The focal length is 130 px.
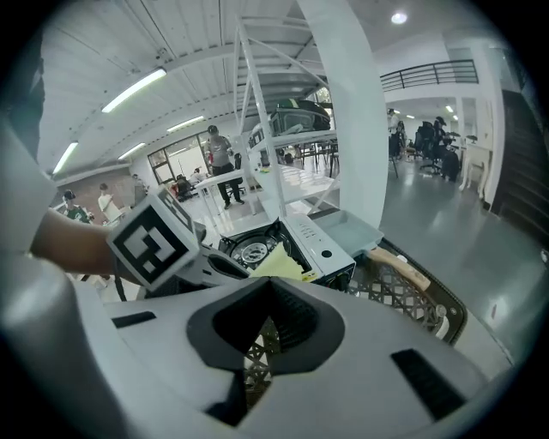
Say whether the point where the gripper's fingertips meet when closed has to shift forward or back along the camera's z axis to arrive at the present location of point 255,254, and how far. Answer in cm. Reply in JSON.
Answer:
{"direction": "forward", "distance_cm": 21.7}

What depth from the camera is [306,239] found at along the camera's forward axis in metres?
0.318

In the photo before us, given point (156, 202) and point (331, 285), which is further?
point (331, 285)

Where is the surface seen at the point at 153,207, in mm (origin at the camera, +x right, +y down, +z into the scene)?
(-91, -5, 80)

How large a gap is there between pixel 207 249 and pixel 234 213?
2368 mm

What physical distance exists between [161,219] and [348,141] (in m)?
0.888

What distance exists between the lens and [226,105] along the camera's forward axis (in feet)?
10.559

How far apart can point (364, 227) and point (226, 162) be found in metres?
2.594

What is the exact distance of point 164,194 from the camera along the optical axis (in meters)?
0.104

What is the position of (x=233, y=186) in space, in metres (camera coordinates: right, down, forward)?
(-0.820, -0.599, 2.756)

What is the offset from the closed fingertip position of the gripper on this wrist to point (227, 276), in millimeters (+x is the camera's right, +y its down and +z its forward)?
(-48, 27, 44)

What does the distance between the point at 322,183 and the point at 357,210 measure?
402 mm

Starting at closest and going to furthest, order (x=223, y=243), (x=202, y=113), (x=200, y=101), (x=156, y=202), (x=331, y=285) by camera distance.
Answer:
(x=156, y=202) → (x=331, y=285) → (x=223, y=243) → (x=200, y=101) → (x=202, y=113)

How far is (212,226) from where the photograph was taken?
7.191 ft

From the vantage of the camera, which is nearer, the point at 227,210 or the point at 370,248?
the point at 370,248

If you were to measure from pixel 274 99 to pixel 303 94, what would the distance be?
27.6 centimetres

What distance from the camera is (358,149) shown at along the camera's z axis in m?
0.615

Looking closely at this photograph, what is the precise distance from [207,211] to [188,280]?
2214 mm

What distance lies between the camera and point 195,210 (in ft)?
10.365

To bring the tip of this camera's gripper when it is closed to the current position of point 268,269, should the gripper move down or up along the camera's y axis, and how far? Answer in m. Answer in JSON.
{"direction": "down", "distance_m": 0.034}

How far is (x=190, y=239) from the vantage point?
0.096m

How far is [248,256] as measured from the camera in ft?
1.044

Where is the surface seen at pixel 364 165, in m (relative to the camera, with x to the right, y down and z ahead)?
(0.548, -0.281, 0.638)

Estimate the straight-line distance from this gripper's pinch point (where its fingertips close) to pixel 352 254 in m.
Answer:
0.310

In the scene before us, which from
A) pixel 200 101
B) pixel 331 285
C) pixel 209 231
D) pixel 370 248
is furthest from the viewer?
pixel 200 101

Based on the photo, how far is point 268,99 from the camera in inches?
39.21

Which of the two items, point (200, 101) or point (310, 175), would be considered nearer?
point (310, 175)
